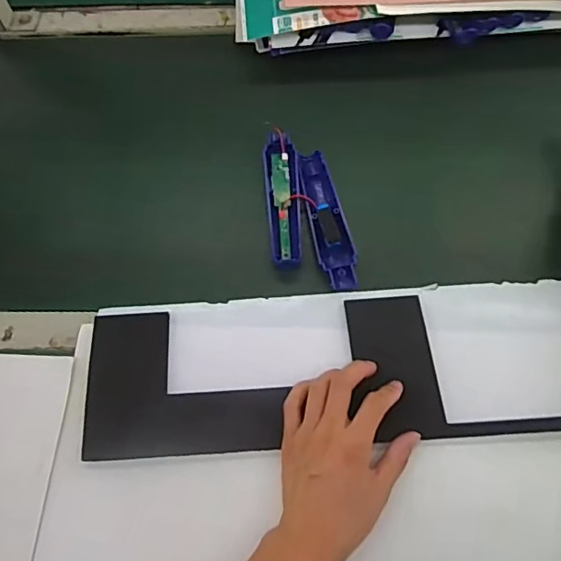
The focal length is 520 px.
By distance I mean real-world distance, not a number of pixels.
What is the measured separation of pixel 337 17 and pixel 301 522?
53.6 centimetres

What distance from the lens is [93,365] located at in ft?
1.69

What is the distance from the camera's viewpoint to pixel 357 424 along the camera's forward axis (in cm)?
46.0

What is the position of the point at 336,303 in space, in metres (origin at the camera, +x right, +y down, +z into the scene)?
(0.055, 0.018, 0.546)

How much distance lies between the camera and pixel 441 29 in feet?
2.07

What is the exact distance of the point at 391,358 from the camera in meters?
0.53

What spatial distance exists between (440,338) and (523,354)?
3.11 inches

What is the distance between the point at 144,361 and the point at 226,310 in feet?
0.31

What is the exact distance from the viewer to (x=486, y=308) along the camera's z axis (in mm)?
545

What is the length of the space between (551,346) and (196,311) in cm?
34.8

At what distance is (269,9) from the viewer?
615 millimetres

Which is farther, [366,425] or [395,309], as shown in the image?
[395,309]

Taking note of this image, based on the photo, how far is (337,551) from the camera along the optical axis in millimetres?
437

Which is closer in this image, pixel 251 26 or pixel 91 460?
pixel 91 460

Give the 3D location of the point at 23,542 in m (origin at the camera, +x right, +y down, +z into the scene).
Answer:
(-0.218, 0.214, 0.465)

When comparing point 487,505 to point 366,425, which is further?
point 487,505

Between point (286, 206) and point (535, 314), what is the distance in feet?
0.91

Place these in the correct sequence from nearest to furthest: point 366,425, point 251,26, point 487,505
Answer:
point 366,425, point 487,505, point 251,26

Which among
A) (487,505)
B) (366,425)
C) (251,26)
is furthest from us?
(251,26)

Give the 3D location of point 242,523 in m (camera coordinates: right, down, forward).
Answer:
(-0.035, 0.199, 0.476)

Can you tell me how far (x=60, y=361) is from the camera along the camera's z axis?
0.51 meters

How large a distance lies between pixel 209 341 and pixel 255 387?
0.06m

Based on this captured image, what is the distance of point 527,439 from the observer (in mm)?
510
